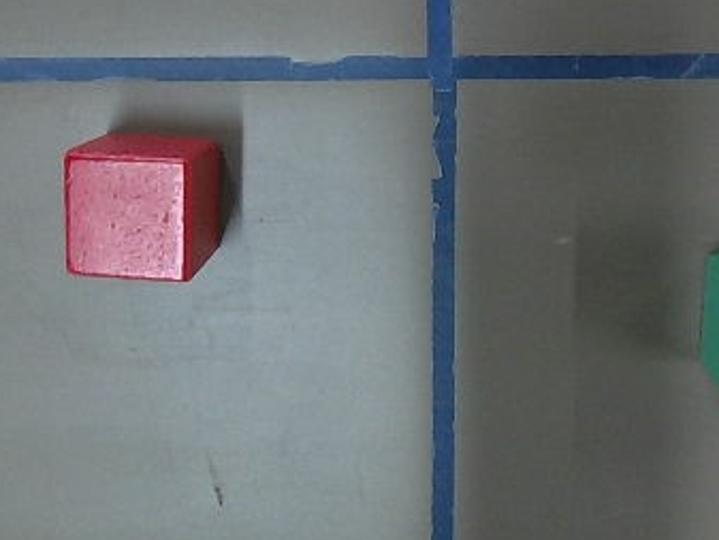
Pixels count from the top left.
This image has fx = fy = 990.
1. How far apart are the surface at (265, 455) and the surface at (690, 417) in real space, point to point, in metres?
Roughly 0.191 metres in a straight line.
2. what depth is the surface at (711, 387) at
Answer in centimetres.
43.2 centimetres, roughly.
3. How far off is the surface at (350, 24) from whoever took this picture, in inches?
15.8 inches.
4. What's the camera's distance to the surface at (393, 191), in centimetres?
It's about 41.9 centimetres away.
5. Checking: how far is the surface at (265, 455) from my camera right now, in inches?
The depth is 17.9 inches.
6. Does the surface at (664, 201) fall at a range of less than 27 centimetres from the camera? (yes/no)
No.
